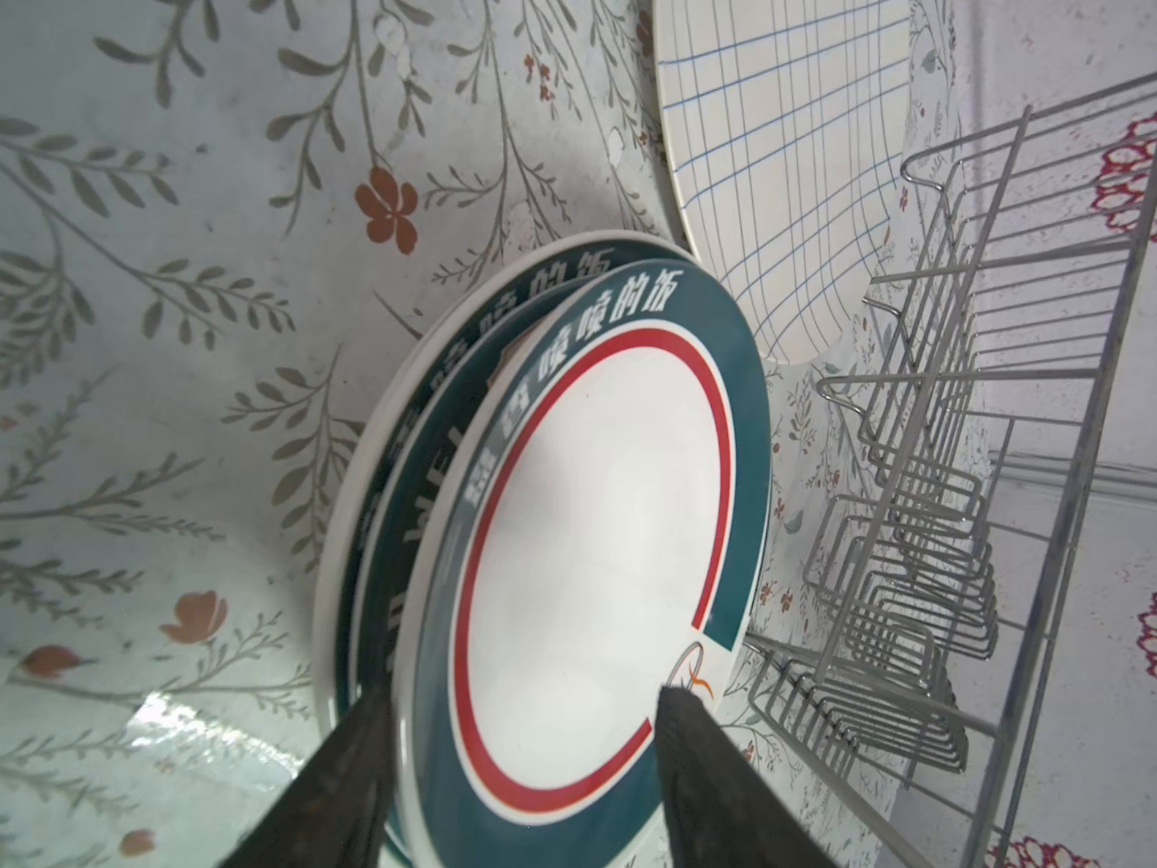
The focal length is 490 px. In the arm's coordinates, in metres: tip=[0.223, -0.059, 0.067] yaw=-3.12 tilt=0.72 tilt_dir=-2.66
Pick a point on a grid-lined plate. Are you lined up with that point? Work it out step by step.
Grid-lined plate: at (780, 77)
Going straight down, the gripper lands at: (388, 592)
Offset right in the image ≈ 0.199 m
Offset up in the image ≈ 0.183 m
Image right, in the arm's axes = (cos(yaw), sin(yaw)) = (cos(-3.12), sin(-3.12)) = (-1.000, -0.022)
Image up, in the arm's axes = (-sin(yaw), cos(yaw)) = (0.022, -1.000)
Move = offset right × image right + offset up × image up = 0.199 × (-1.000, -0.022) + 0.183 × (0.022, -1.000) = (-0.195, -0.187) m
Goal = tip + move = (0.223, -0.059) + (-0.195, -0.187) = (0.028, -0.246) m
Length of the move = √((-0.195)² + (-0.187)²) = 0.270 m
Lined up (within 0.02 m)? 0.270 ≥ 0.02, so no
